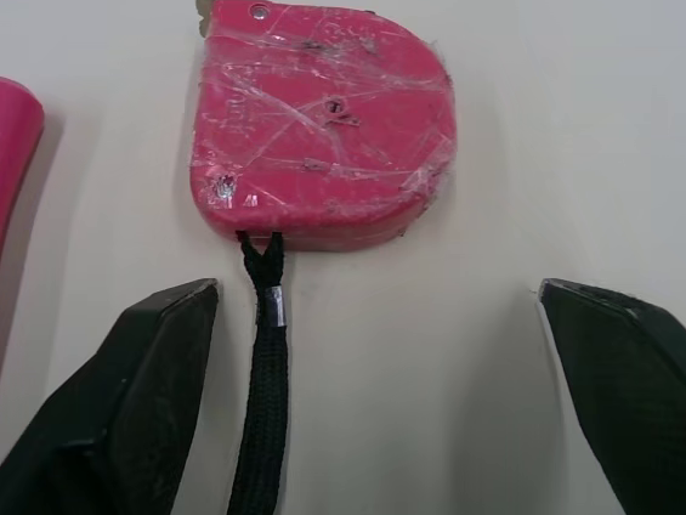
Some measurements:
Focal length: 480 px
How far off is the pink tape measure at [322, 122] from whoever took this picture?
A) 4.1 inches
B) 7.1 inches
A
How far off is the spot at pixel [369, 32] from whoever took this picture?
A) 4.5 inches
B) 9.0 inches
C) 2.2 inches
D) 1.1 inches
A
How far off is the spot at pixel [392, 442] from whoever took this picture?
A) 3.7 inches
B) 2.2 inches
A
How far off is the spot at pixel [574, 375] from whoever took this picture?
A) 1.7 inches
B) 3.5 inches
C) 2.4 inches
B
